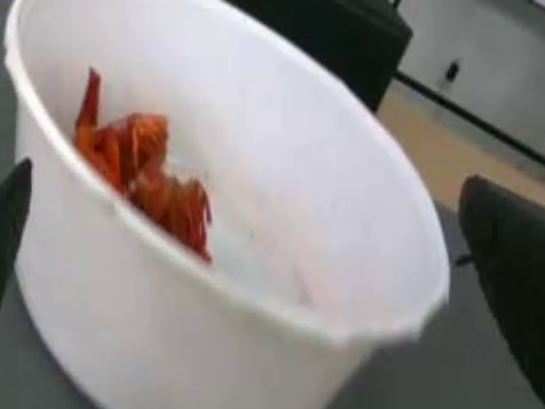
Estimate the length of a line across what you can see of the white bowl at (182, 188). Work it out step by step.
Actual size ≈ 21.9 cm
Opposite edges: (31, 313), (326, 72)
Size in pixels = √((326 - 31)² + (313 - 72)²) = 381 px
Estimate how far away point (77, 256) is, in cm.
20.7
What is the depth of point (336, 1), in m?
0.561
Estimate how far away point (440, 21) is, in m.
2.917
